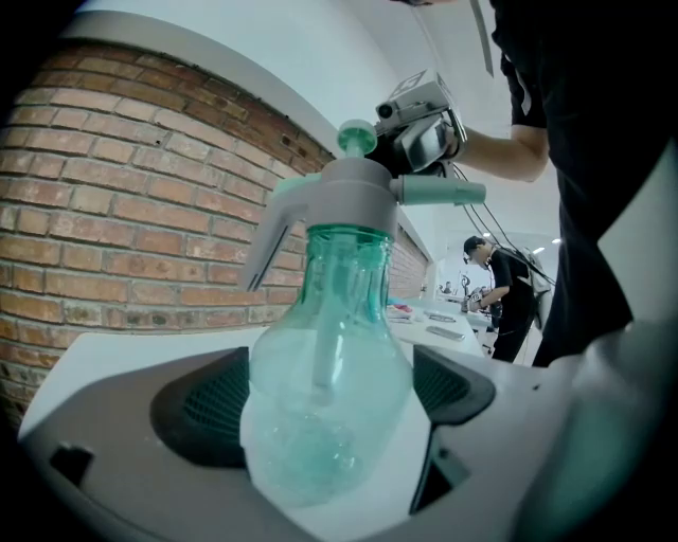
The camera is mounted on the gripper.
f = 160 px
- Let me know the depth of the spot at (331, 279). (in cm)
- Estimated at 7.7 cm.
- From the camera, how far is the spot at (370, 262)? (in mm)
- Roughly 81 mm.
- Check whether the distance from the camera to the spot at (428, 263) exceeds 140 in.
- no
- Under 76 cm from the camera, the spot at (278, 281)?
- yes
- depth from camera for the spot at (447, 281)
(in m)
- Close to 4.011 m.
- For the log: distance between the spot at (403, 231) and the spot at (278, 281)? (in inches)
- Approximately 51.6 in.
